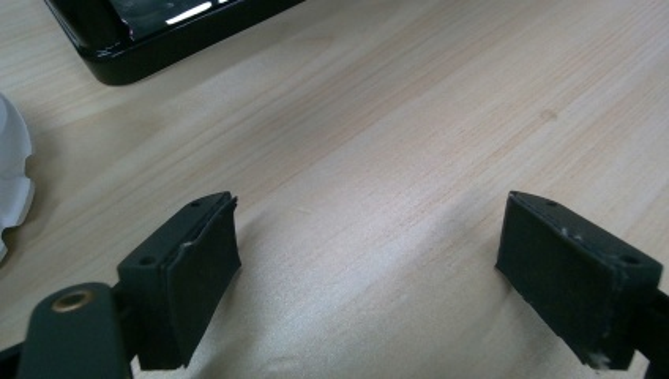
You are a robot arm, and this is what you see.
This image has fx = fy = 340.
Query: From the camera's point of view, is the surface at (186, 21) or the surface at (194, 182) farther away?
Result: The surface at (186, 21), by depth.
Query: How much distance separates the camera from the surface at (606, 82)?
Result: 0.138 m or so.
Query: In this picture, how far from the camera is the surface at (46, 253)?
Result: About 0.104 m.
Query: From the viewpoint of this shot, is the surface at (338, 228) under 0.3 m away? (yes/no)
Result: Yes
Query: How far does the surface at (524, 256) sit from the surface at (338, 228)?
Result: It comes to 0.052 m.
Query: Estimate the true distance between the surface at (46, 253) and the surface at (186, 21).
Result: Roughly 0.098 m.
